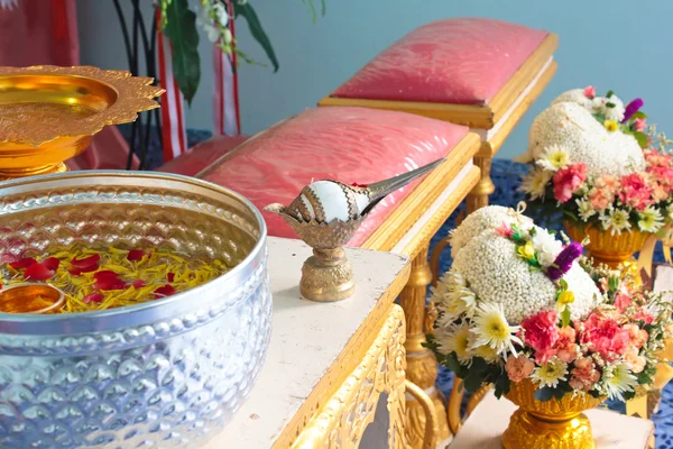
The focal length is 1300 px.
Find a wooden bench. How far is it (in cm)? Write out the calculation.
Pixel: (460, 81)
Opposite edges: (319, 103), (552, 76)
Size in pixels = √((552 − 319)² + (103 − 76)²) = 235 px
Actual size ≈ 43.5 cm
Distance from the camera = focal length × actual size / size in pixels = 1300 × 43.5 / 235 = 240.6 cm
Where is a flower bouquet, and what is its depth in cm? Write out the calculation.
Pixel: (600, 172)
Opposite edges: (558, 98), (643, 244)
Size in pixels = √((643 − 558)² + (244 − 98)²) = 169 px
Actual size ≈ 30.3 cm
Distance from the camera = focal length × actual size / size in pixels = 1300 × 30.3 / 169 = 233.1 cm
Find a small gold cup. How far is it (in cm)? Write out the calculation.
Pixel: (324, 257)
Opposite edges: (280, 204), (339, 300)
Size in pixels = √((339 − 280)² + (300 − 204)²) = 113 px
Actual size ≈ 11.6 cm
Distance from the camera = focal length × actual size / size in pixels = 1300 × 11.6 / 113 = 133.5 cm
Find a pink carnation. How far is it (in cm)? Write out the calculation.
Pixel: (605, 336)
Opposite edges: (586, 320), (623, 351)
Size in pixels = √((623 − 586)² + (351 − 320)²) = 48 px
Actual size ≈ 6.6 cm
Distance from the camera = focal length × actual size / size in pixels = 1300 × 6.6 / 48 = 178.8 cm
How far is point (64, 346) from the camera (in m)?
1.096
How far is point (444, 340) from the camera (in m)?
1.862
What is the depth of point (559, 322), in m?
1.785
